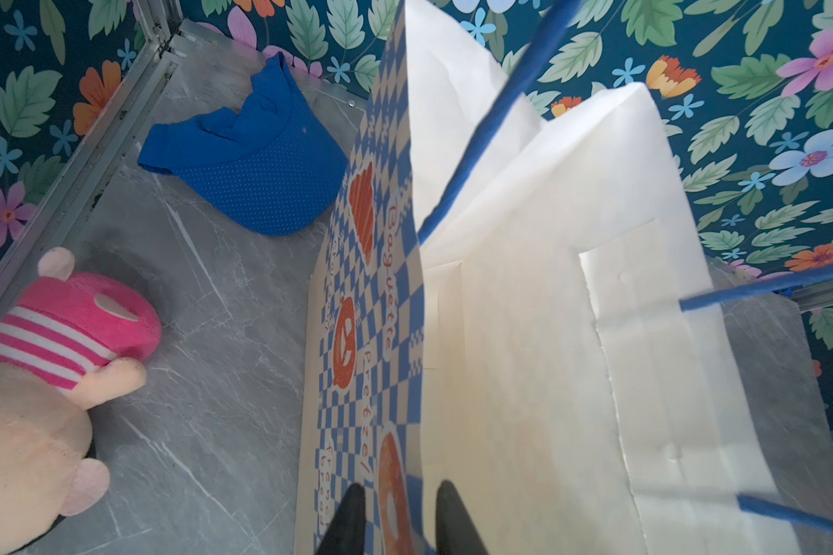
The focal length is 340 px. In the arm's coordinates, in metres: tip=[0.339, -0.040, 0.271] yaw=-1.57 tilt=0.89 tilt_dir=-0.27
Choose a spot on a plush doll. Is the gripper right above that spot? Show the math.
Plush doll: at (30, 379)
Going straight down, the gripper lands at: (400, 504)
Error right in the picture ≈ -0.192 m
Error up in the picture ≈ 0.055 m
Picture right, in the arm's axes = (cos(yaw), sin(yaw)) = (cos(-1.57), sin(-1.57)) = (0.001, -1.000)
Picture up, in the arm's axes = (-sin(yaw), cos(yaw)) = (1.000, 0.001)
Move = error right × picture right + error up × picture up = -0.192 × (0.001, -1.000) + 0.055 × (1.000, 0.001) = (0.055, 0.192) m
New position = tip + move = (0.339, -0.040) + (0.055, 0.192) = (0.394, 0.152) m
Length of the move = √(0.055² + 0.192²) = 0.200 m
Lined up (within 0.02 m)? 0.200 ≥ 0.02, so no
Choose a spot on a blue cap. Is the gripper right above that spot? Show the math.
Blue cap: at (251, 163)
Going straight down, the gripper lands at: (400, 504)
Error right in the picture ≈ -0.091 m
Error up in the picture ≈ 0.272 m
Picture right, in the arm's axes = (cos(yaw), sin(yaw)) = (cos(-1.57), sin(-1.57)) = (0.001, -1.000)
Picture up, in the arm's axes = (-sin(yaw), cos(yaw)) = (1.000, 0.001)
Move = error right × picture right + error up × picture up = -0.091 × (0.001, -1.000) + 0.272 × (1.000, 0.001) = (0.272, 0.091) m
New position = tip + move = (0.339, -0.040) + (0.272, 0.091) = (0.611, 0.051) m
Length of the move = √(0.272² + 0.091²) = 0.287 m
Lined up (within 0.02 m)? 0.287 ≥ 0.02, so no
